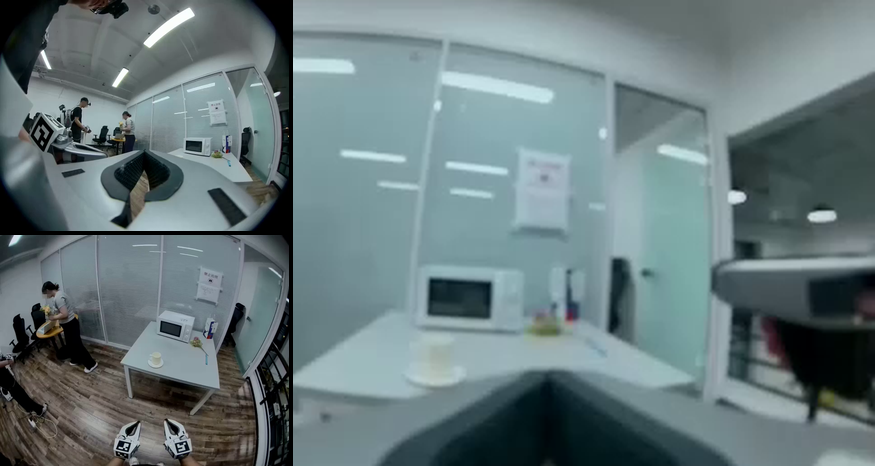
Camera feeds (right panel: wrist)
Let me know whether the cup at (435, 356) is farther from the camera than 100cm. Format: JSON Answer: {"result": false}
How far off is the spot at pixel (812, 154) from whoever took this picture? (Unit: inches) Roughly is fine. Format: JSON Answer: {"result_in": 172}
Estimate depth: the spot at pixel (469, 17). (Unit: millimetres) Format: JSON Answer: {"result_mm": 1623}
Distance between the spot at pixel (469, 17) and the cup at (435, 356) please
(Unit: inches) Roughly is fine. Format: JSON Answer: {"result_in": 78}
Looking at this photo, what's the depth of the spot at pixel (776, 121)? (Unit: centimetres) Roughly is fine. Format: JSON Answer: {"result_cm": 203}
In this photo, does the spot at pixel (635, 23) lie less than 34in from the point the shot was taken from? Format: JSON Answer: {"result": false}
